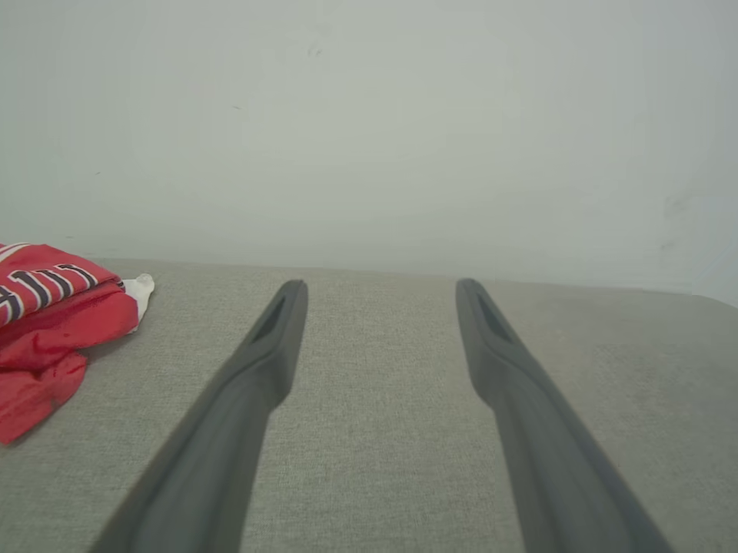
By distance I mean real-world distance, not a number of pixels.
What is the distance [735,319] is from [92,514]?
753mm

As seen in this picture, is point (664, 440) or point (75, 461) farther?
point (664, 440)

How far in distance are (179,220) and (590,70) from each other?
708 mm

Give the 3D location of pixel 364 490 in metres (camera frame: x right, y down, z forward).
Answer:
(-0.002, 0.126, 0.224)

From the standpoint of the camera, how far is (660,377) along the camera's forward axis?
0.342 m

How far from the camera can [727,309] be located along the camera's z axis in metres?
0.535

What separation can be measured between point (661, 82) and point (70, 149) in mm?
949

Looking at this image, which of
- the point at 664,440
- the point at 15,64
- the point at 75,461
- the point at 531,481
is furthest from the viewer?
the point at 15,64

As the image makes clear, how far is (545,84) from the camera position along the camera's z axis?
568mm

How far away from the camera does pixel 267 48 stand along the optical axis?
518 mm

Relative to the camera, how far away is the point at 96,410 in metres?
0.253

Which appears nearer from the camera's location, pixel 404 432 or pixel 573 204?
pixel 404 432

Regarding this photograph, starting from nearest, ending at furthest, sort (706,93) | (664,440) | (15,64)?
(664,440) < (15,64) < (706,93)

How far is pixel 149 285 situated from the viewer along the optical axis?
15.22 inches

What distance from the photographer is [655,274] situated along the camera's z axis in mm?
771

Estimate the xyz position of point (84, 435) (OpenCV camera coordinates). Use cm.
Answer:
(-17.2, 9.7, 23.6)

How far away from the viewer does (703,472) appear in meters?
0.252

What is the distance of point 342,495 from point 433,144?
524 millimetres

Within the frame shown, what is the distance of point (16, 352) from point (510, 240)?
678mm

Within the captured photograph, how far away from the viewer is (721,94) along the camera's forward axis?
59.7cm

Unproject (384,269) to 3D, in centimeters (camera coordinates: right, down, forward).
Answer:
(3.1, -1.3, 69.4)

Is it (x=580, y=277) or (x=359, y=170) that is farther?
(x=580, y=277)

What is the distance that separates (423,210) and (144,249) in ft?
1.549
